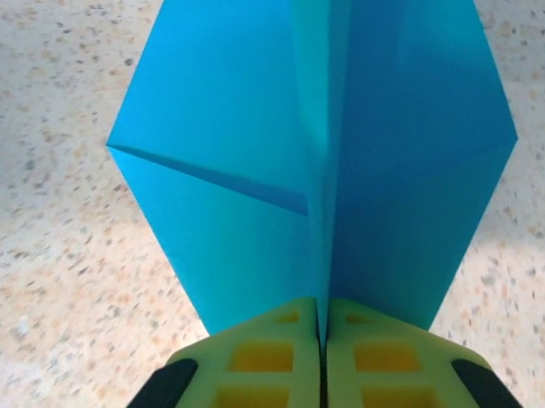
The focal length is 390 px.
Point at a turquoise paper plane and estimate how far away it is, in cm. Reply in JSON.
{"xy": [379, 129], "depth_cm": 8.4}
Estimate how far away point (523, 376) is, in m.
0.14
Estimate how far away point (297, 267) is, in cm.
9.0
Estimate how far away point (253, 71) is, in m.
0.09
